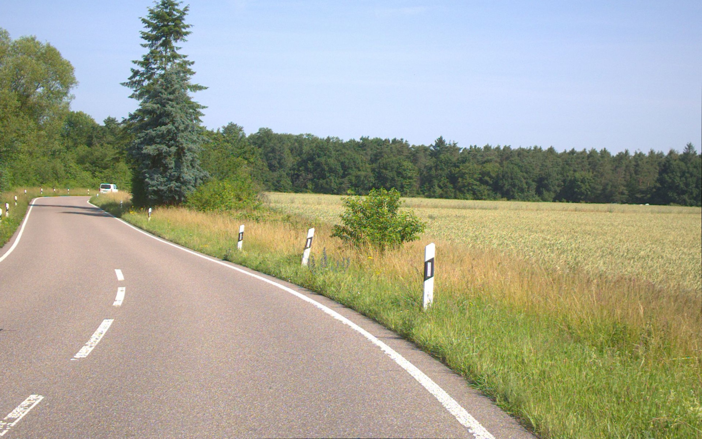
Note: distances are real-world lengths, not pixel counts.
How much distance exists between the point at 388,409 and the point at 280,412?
0.78 metres

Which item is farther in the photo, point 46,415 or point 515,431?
point 46,415

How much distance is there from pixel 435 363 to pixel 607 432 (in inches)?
159

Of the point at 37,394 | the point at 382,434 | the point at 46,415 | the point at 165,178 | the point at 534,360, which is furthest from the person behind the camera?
the point at 165,178

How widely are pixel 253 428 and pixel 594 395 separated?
2633 millimetres

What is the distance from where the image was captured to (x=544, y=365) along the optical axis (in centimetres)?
1081

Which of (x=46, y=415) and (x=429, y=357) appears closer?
(x=46, y=415)

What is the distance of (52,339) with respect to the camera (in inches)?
545

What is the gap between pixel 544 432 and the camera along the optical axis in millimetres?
8094

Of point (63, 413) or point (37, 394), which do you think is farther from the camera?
point (37, 394)

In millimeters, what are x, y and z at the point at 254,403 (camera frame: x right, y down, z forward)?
(-711, 1407, 9431)

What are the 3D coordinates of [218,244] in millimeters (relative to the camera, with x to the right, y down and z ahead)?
(-4103, 921, 39380)

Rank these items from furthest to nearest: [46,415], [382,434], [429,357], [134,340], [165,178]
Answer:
[165,178]
[134,340]
[429,357]
[46,415]
[382,434]

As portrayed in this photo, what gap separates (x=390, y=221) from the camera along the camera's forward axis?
2925cm

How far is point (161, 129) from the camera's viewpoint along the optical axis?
77316 mm

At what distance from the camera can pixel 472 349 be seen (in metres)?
11.6

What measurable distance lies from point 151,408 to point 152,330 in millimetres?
5640

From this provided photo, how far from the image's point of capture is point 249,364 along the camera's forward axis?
454 inches

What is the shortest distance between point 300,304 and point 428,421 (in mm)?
9634

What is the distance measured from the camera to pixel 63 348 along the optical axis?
13019 millimetres

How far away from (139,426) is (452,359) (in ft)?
13.3

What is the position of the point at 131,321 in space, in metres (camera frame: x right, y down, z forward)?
(-2.71, 1.32, 15.62)

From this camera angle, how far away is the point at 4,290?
21.0 meters
